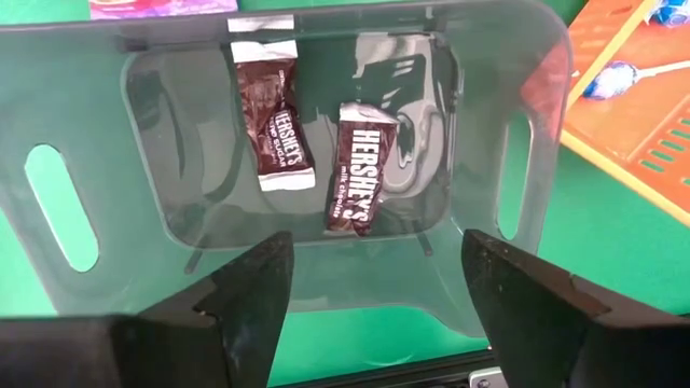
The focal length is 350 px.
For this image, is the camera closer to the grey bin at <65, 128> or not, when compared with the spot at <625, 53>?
Yes
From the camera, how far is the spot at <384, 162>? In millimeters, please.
191 millimeters
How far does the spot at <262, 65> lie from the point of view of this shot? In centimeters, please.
16.7 centimeters
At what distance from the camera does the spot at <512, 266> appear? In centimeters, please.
8.1 centimeters
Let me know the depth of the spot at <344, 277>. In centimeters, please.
20.4 centimeters
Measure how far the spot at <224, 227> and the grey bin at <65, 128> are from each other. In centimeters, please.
9.8 centimeters
